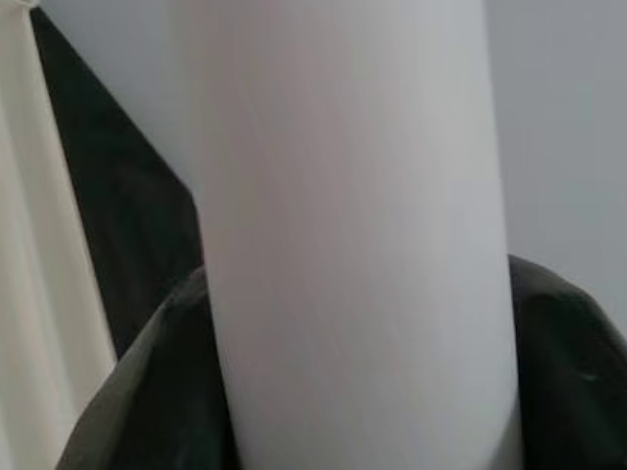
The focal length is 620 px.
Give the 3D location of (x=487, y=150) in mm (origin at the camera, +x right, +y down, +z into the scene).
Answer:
(18, -9, 65)

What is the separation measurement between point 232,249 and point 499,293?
0.092ft

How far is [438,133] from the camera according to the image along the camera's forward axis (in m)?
0.06

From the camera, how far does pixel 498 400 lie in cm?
6.3

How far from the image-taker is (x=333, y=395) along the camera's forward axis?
2.36 inches

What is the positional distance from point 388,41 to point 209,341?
0.120 feet

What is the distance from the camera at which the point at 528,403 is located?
6.5 cm

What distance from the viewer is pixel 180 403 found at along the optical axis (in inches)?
2.36

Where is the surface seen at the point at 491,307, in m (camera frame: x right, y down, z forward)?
(0.018, 0.007, 0.063)

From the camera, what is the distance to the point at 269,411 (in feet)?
0.20

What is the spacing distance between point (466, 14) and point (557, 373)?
3.7 centimetres

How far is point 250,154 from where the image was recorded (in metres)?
0.06

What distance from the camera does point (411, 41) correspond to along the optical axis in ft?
0.20

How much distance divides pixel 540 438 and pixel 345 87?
40 mm

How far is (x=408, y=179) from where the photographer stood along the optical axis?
0.196ft

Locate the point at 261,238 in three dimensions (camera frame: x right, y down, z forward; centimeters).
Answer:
(-0.5, 0.0, 6.1)
